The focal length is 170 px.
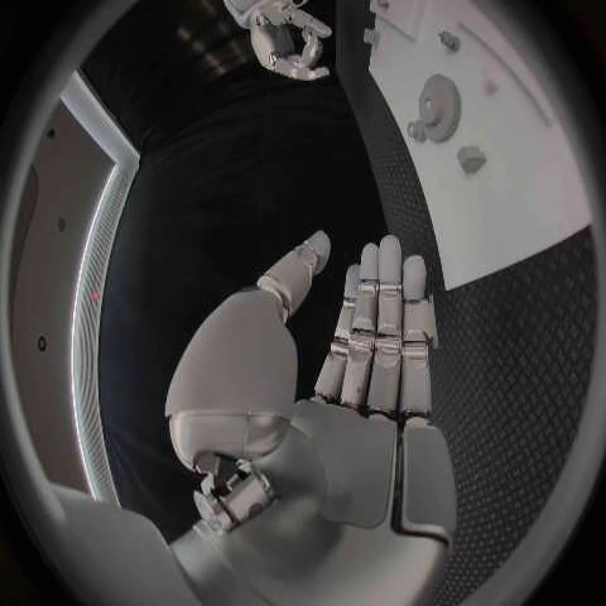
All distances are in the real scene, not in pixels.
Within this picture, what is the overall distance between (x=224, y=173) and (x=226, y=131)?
365mm

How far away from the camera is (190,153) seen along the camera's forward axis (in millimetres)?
897

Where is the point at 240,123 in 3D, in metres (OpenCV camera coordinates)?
(-0.453, -1.002, 0.886)

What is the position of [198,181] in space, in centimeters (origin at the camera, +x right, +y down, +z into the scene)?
(-66.8, -60.9, 84.3)

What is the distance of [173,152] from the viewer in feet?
3.031

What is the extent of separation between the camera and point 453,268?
0.143 m

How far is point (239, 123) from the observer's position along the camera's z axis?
888 millimetres

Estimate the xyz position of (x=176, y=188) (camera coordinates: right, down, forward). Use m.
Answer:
(-0.861, -0.607, 0.845)

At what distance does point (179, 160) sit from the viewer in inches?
35.23

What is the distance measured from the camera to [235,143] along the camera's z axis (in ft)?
2.824

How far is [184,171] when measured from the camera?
86.9 centimetres

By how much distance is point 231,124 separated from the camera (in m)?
0.896

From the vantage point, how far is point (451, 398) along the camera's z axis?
152mm
